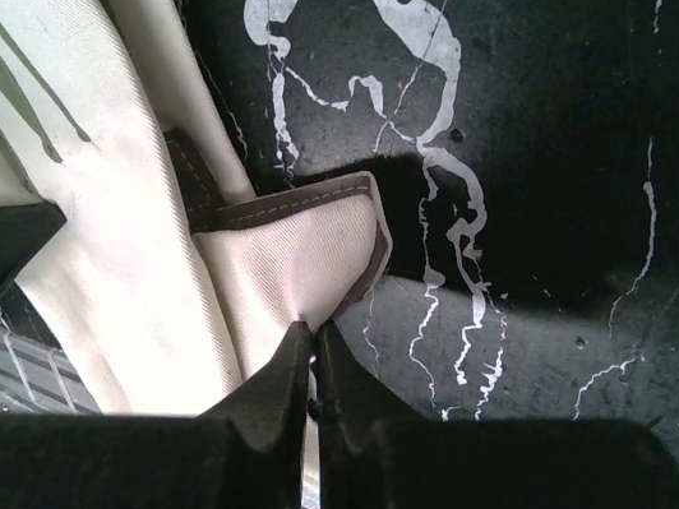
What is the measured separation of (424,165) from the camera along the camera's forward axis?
0.14m

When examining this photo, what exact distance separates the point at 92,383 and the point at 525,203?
8.83 inches

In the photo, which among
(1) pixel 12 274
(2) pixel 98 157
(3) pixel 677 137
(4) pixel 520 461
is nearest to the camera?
(4) pixel 520 461

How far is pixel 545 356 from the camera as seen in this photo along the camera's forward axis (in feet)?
0.50

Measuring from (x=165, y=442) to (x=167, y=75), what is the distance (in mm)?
143

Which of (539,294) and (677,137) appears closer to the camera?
(677,137)

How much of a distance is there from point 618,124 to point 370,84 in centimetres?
6.2

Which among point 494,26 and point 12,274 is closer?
point 494,26

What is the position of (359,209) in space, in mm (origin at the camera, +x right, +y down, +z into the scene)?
(5, -12, 137)

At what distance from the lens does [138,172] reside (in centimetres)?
15.8

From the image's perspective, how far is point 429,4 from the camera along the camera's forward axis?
0.405ft

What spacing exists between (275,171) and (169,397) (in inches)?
4.75

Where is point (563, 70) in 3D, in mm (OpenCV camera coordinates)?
(52, -42, 117)

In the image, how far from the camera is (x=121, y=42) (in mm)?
140

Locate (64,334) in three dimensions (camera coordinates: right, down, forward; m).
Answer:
(-0.135, 0.039, 0.240)

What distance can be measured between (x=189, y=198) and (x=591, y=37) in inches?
4.86

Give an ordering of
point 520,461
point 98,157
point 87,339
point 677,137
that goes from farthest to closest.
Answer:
point 87,339
point 98,157
point 677,137
point 520,461

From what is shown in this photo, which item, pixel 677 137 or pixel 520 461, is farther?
pixel 677 137

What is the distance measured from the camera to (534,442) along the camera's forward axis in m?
0.03

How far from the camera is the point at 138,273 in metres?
0.19

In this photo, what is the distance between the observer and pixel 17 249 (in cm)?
20.8

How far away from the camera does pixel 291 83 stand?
15.0 centimetres

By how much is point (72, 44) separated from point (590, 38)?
0.14 meters
